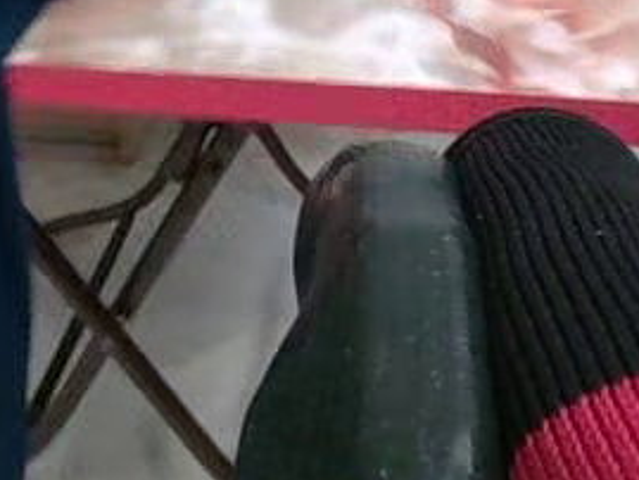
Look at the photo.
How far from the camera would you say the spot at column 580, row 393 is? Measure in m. 0.063
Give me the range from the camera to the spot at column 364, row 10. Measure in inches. 13.8
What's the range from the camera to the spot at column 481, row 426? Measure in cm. 6.5
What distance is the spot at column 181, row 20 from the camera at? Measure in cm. 34.8
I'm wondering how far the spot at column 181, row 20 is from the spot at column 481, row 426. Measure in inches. 12.0
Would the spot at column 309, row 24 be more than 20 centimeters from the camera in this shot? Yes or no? Yes
